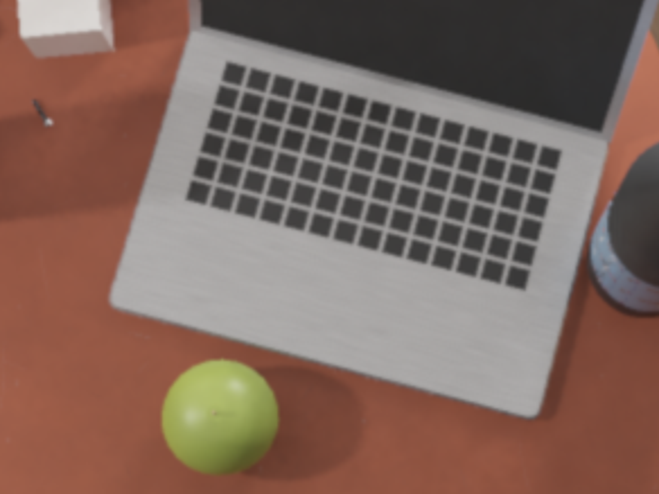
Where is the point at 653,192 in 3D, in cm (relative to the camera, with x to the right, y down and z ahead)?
(19.9, -3.3, 115.0)

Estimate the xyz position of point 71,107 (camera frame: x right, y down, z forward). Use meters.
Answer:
(-0.195, -0.106, 1.450)

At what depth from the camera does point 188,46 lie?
4.728 ft

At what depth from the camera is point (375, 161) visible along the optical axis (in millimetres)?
1419

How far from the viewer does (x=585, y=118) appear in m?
1.397

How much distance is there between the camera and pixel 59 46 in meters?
1.431

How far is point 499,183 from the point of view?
1.413 meters

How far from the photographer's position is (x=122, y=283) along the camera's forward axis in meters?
1.413

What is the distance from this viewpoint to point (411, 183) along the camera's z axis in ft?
4.645

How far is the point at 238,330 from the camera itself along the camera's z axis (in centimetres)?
140.4

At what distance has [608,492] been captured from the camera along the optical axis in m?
1.383
